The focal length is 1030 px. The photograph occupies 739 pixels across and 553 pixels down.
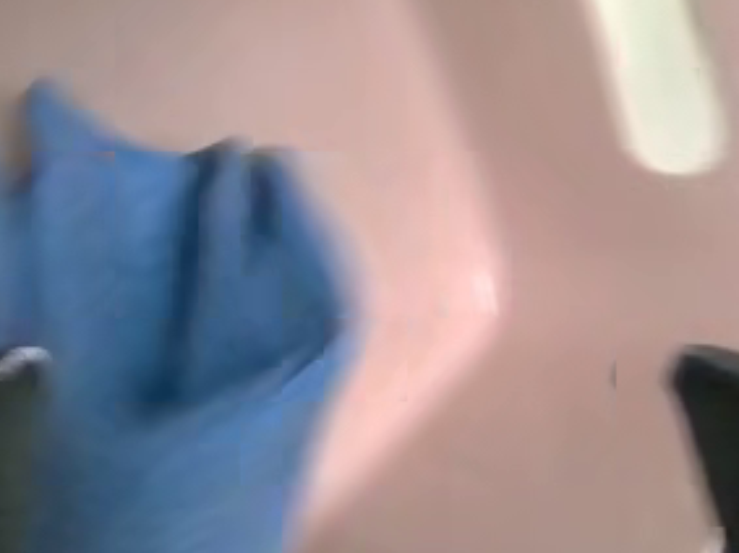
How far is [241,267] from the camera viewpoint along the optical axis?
22.7cm

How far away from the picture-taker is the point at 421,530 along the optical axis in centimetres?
23.9

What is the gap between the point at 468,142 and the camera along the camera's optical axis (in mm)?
305

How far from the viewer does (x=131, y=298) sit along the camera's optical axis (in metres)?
0.207

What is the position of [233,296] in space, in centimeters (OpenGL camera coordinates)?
(-3.0, -0.4, -22.4)

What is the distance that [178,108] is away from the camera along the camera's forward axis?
234 mm

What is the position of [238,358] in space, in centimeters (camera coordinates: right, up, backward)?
(-2.9, -1.8, -22.2)

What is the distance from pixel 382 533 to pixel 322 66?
0.389ft

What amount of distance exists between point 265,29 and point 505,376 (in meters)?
0.112

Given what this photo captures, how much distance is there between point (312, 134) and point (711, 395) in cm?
17.9

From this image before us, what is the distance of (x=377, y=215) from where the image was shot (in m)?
0.287

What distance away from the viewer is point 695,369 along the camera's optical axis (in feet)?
0.340

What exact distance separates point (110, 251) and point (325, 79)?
0.088 meters

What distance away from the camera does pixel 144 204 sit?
0.213 metres

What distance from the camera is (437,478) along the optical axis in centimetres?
25.4

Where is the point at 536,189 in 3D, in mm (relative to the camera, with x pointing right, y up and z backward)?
(48, 26, -307)
